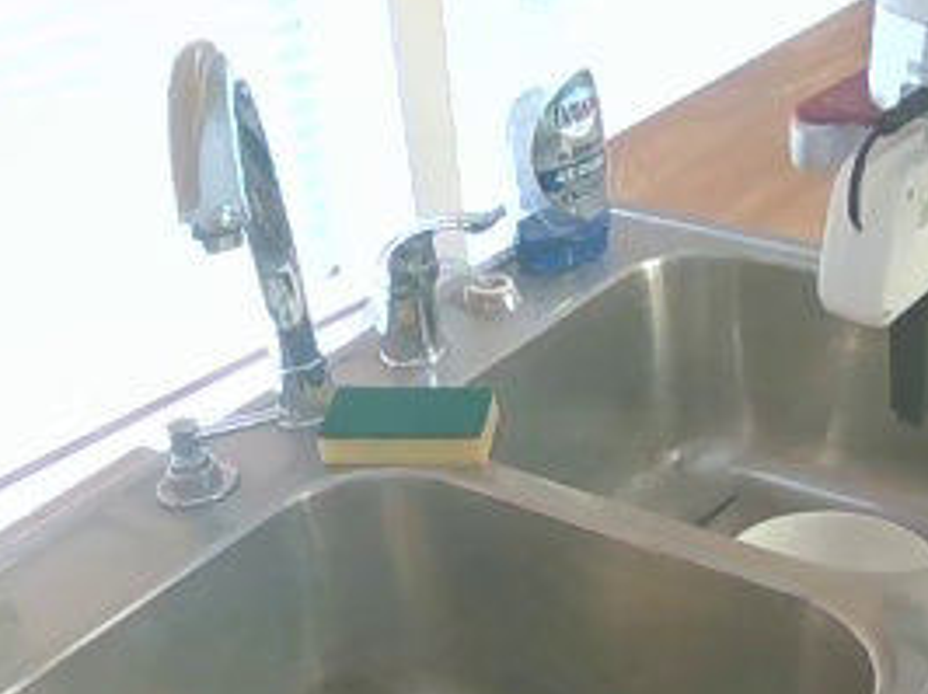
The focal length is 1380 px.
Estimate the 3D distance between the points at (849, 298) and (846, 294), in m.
0.002
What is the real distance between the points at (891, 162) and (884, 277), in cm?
5.1
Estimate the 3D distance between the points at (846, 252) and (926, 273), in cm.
5.4
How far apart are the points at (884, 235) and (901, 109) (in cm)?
5.7
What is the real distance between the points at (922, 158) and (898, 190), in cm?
2.3
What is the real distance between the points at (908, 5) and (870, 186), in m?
0.085
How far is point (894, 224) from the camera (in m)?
0.609
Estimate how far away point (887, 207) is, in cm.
60.6
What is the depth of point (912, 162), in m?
0.609
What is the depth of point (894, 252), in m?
0.618
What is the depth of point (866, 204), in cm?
61.0
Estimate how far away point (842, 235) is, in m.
0.622
